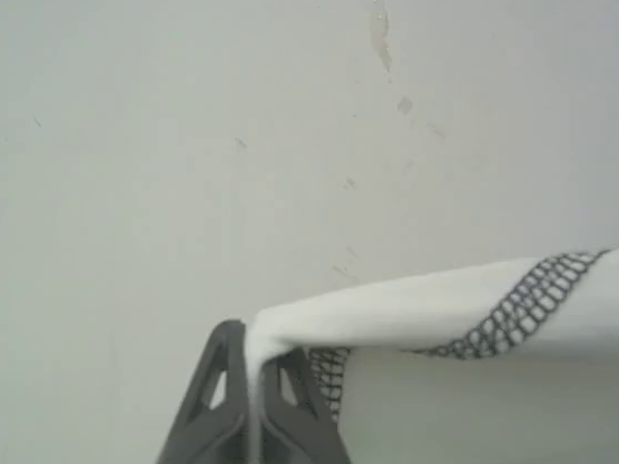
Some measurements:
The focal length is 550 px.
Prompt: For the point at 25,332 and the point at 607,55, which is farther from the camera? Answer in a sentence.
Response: For the point at 25,332 versus the point at 607,55, the deeper object is the point at 607,55.

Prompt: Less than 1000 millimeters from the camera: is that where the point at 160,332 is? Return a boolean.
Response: true

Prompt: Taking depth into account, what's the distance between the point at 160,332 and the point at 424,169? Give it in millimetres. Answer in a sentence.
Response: The estimated distance from the point at 424,169 to the point at 160,332 is 318 millimeters.

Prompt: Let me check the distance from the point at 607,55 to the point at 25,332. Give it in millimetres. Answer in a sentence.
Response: The distance of the point at 607,55 from the point at 25,332 is about 674 millimeters.

